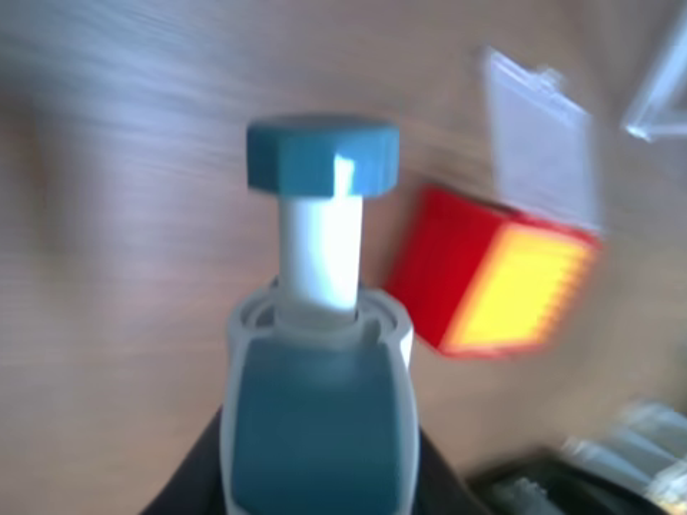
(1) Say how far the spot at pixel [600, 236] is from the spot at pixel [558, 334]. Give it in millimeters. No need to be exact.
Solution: 120
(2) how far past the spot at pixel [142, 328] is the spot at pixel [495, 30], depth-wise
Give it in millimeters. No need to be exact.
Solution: 63
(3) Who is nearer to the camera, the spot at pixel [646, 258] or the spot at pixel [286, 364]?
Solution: spot at pixel [286, 364]
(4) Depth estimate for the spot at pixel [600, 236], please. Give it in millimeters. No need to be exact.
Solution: 503
